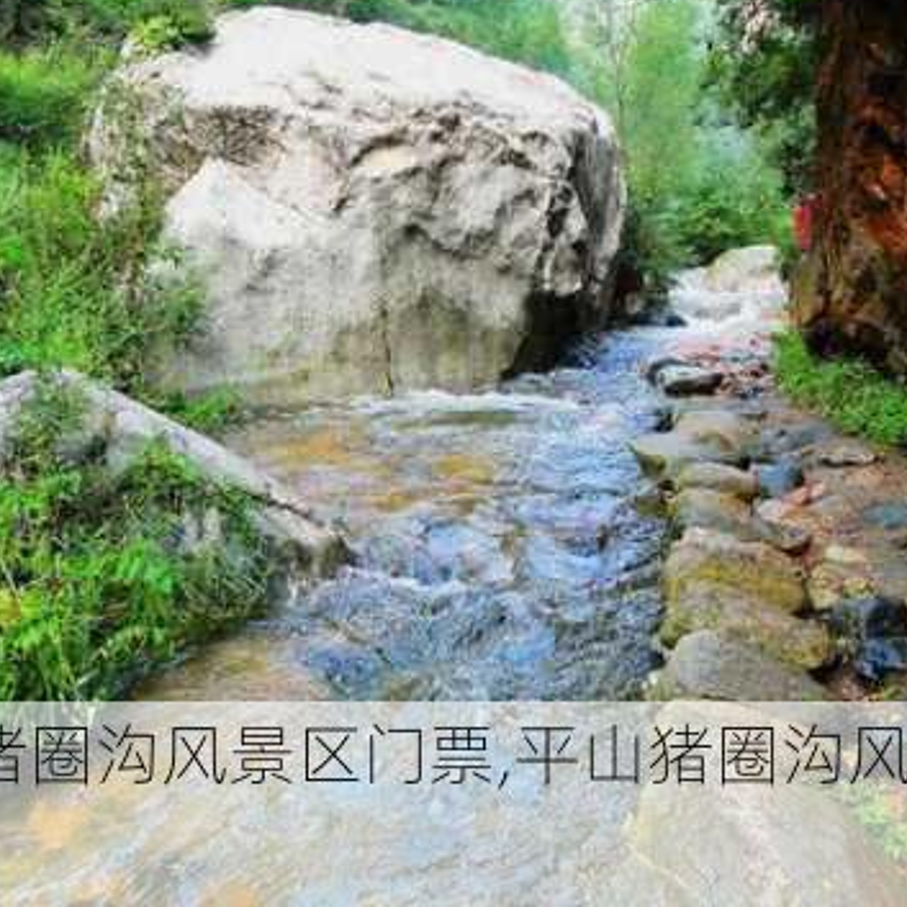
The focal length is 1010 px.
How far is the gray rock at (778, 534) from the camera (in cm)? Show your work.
Edge pixels: (752, 519), (810, 546)
Physical size ≈ 27.4 cm
Size in pixels = √((810 − 752)² + (546 − 519)²) = 64 px
Depth = focal length × physical size / size in pixels = 1010 × 27.4 / 64 = 432.4 cm
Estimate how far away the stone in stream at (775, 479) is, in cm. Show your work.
Edge pixels: (757, 481), (803, 470)
Physical size ≈ 24.0 cm
Size in pixels = √((803 − 757)² + (481 − 470)²) = 47 px
Depth = focal length × physical size / size in pixels = 1010 × 24.0 / 47 = 515.7 cm
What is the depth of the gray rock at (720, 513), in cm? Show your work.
Edge pixels: (668, 507), (755, 519)
Physical size ≈ 38.2 cm
Size in pixels = √((755 − 668)² + (519 − 507)²) = 88 px
Depth = focal length × physical size / size in pixels = 1010 × 38.2 / 88 = 438.4 cm
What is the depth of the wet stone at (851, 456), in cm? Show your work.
Edge pixels: (817, 456), (878, 455)
Physical size ≈ 33.1 cm
Size in pixels = √((878 − 817)² + (456 − 455)²) = 61 px
Depth = focal length × physical size / size in pixels = 1010 × 33.1 / 61 = 548.0 cm
